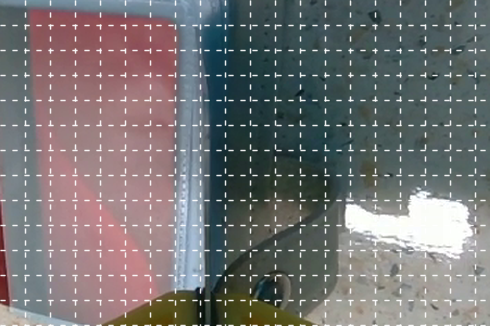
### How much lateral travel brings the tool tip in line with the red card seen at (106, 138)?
Left by 25 mm.

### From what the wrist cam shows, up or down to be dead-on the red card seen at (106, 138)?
Up.

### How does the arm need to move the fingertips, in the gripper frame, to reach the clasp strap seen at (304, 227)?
Right by 19 mm, then up by 4 mm, then forward by 22 mm.

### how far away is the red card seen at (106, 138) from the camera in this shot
~130 mm.

